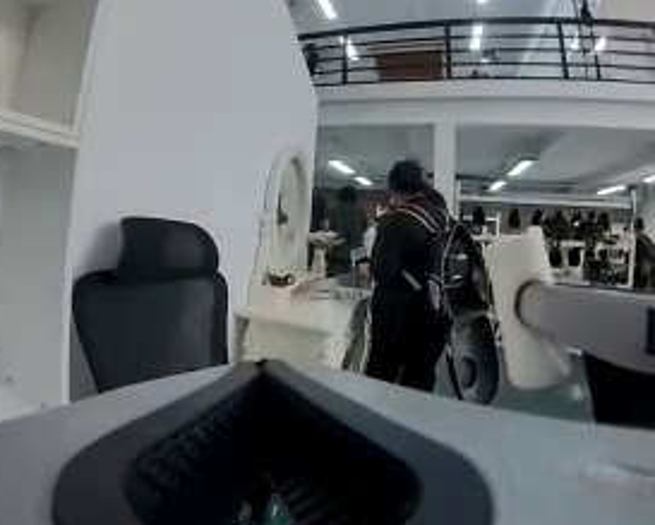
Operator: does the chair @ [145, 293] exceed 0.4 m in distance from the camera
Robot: Yes
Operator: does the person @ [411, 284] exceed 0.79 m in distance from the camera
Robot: Yes
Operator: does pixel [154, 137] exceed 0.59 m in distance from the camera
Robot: Yes
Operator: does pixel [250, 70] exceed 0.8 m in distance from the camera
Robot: Yes
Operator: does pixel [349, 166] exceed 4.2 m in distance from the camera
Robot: Yes
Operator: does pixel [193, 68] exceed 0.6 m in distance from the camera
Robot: Yes
